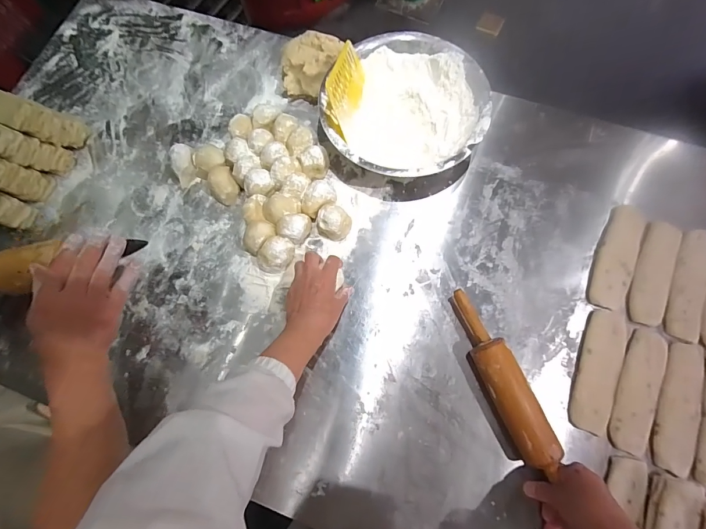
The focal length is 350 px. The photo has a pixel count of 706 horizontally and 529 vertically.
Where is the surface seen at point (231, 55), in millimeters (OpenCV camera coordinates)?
(-251, -433, 732)

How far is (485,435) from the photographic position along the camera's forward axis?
0.518 m

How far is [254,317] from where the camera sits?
576mm

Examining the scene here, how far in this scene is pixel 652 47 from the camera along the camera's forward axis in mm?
1656

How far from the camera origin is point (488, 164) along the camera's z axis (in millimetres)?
647

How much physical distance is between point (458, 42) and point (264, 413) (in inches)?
84.37

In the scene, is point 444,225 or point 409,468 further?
point 444,225

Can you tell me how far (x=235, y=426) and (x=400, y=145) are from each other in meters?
0.528

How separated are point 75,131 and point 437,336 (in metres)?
0.760

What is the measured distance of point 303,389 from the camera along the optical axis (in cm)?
54.2

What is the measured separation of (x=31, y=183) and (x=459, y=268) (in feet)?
2.511

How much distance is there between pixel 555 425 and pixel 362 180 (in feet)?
1.626

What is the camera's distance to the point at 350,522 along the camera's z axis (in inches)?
19.48

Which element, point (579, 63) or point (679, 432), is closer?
point (679, 432)

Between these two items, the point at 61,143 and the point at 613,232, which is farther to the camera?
the point at 61,143

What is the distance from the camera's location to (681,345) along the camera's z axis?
546mm

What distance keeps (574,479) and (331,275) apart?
41.1 cm

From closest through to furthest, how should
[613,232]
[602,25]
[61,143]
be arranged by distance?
[613,232]
[61,143]
[602,25]

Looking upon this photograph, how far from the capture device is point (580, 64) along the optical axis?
5.699 feet

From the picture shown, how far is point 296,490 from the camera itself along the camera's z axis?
1.667 feet

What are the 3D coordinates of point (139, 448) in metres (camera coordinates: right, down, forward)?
(-0.179, 0.155, 0.298)

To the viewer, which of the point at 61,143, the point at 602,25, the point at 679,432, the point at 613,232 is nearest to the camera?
the point at 679,432

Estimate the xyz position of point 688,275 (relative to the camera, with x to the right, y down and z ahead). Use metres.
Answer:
(0.548, 0.018, 0.577)
